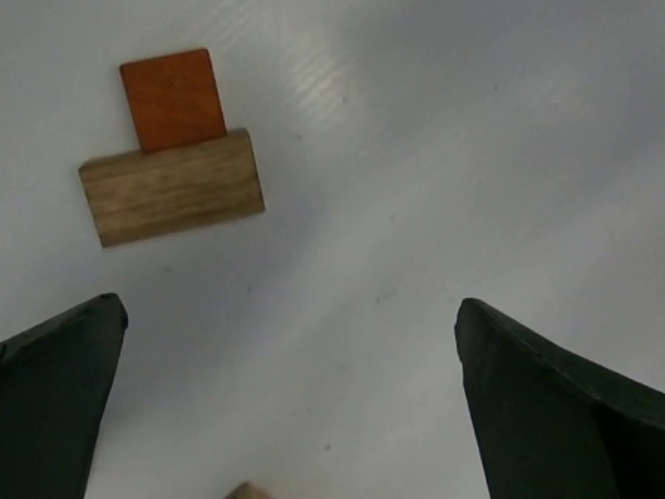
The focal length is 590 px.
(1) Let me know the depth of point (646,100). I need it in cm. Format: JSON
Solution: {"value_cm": 24.5}
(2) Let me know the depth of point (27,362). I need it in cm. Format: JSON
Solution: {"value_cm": 10.0}
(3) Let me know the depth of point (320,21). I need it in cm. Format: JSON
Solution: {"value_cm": 20.6}
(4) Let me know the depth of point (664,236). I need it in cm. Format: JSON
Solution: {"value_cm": 27.0}
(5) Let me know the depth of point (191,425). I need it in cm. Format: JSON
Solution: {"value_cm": 25.0}
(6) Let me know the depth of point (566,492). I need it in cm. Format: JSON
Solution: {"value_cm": 8.7}
